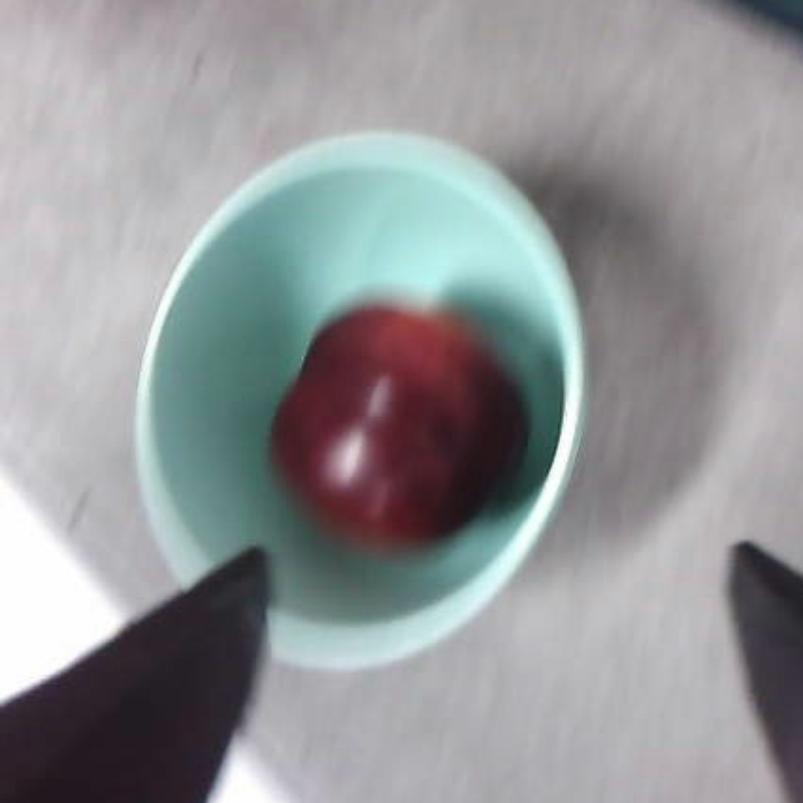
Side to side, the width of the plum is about 5.5 cm.
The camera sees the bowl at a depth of 22.5 cm.
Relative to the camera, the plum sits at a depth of 19.8 cm.
